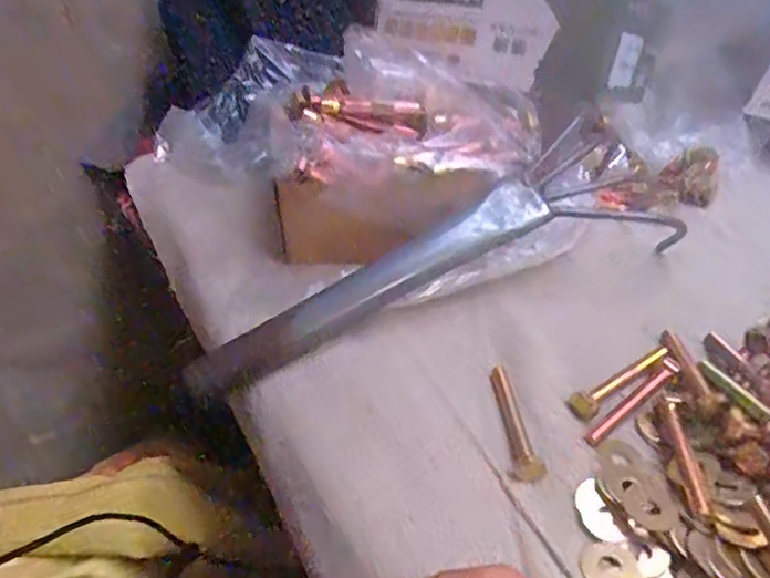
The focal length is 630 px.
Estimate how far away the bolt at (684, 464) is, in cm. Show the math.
Edge pixels: (663, 396), (706, 520)
Physical span ~ 5.8 cm
Apparent span = sqrt((706 - 663)**2 + (520 - 396)**2) = 131 px
Distance from the camera = focal length * physical span / apparent span = 630 * 5.8 / 131 = 27.9 cm
